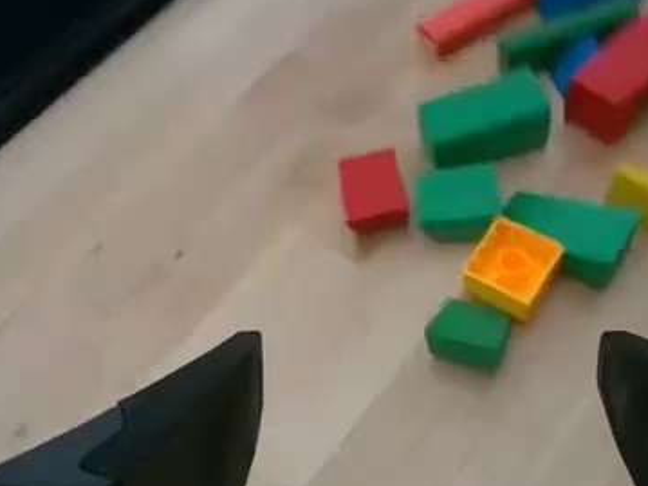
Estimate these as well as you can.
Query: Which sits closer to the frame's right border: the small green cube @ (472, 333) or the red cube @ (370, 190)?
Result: the small green cube
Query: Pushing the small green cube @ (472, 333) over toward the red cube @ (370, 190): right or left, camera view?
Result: left
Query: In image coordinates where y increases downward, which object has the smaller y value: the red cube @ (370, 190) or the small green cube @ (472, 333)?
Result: the red cube
